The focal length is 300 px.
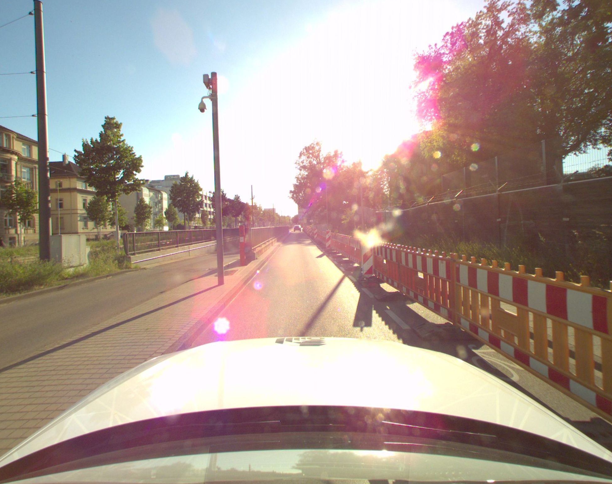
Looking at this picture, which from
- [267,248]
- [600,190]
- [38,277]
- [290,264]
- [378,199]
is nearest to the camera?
[600,190]

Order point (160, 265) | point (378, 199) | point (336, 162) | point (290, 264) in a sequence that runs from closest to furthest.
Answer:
point (290, 264), point (160, 265), point (378, 199), point (336, 162)

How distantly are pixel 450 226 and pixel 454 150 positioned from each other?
19.6m

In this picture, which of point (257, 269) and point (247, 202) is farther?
point (247, 202)

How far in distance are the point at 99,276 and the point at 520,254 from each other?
12.7 meters

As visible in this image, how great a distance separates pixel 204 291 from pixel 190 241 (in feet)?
49.1

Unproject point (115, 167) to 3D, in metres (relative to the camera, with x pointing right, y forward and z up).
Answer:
(-8.94, 13.64, 3.43)

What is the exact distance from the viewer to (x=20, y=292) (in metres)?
7.44

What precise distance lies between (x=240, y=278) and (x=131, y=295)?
2653 mm

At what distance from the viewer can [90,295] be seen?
737cm

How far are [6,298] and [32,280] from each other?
1.80m

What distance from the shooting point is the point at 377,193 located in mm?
52469

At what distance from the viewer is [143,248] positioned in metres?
15.9

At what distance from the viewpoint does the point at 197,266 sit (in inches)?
515

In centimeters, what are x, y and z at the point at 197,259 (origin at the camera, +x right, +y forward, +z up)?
(-615, 1700, -97)

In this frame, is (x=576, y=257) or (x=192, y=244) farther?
(x=192, y=244)

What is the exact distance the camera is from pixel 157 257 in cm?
1514

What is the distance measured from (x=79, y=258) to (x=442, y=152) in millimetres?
29604

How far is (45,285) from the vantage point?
26.7 ft

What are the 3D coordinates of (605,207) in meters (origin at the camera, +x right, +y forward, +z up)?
(6.15, 6.39, 0.72)

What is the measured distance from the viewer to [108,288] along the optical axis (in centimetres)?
810

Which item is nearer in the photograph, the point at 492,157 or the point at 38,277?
the point at 38,277

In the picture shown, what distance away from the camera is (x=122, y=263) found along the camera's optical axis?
12.3 metres
